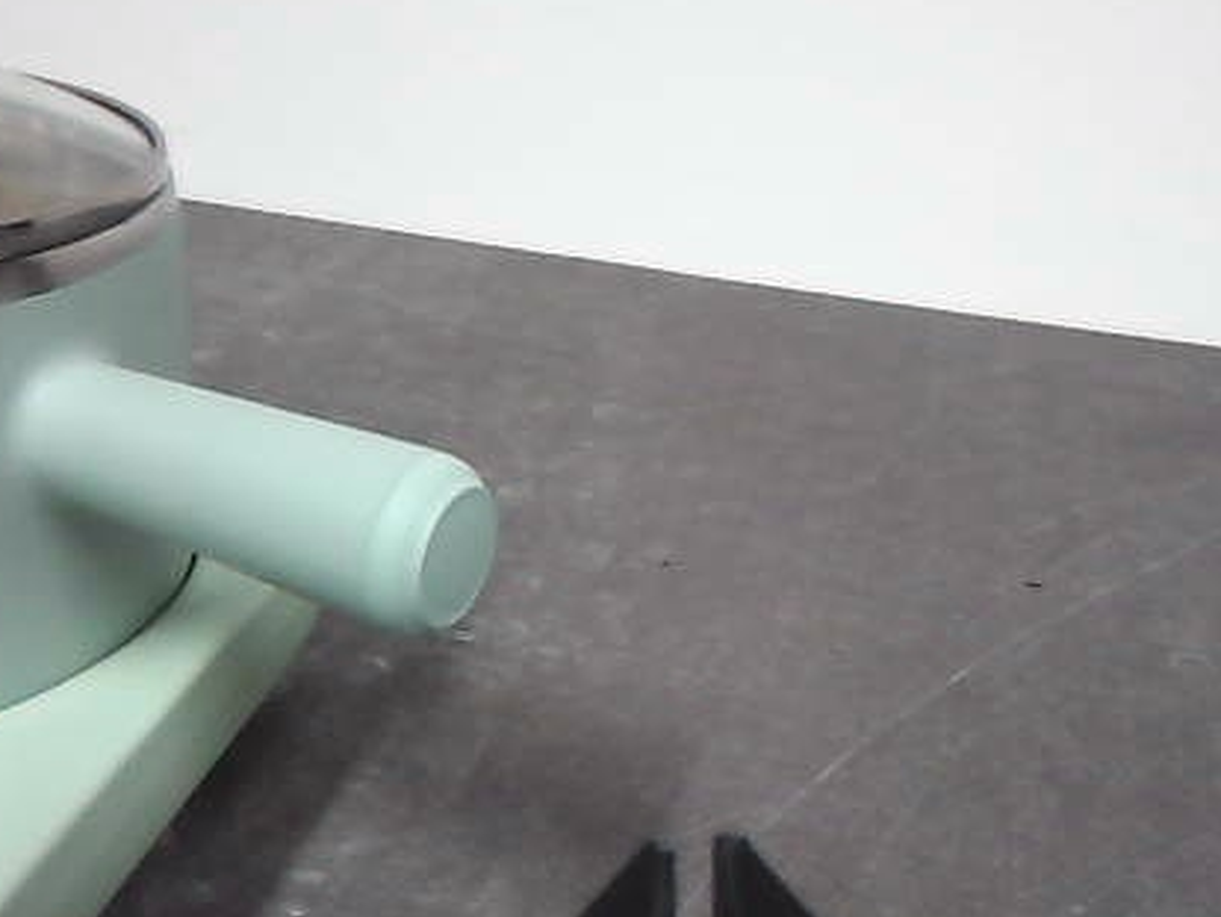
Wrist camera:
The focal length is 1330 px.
Please work out how wide the long straight green handle at pixel [358, 520] is. I need it in centimetres. No need to be exact. Digits only.
3
How long is the long straight green handle at pixel [358, 520] in reality, in centimetres? No need to be exact. Digits only.
9
